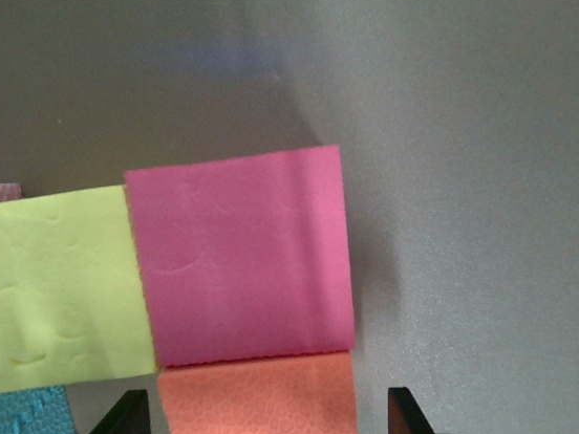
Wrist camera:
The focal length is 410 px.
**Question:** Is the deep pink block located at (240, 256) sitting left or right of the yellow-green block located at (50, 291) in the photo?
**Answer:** right

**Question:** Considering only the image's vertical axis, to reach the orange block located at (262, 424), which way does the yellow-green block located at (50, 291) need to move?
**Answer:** down

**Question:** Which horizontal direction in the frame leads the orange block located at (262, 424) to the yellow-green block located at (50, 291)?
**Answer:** left

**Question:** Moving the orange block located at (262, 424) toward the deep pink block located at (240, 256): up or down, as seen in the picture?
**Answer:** up

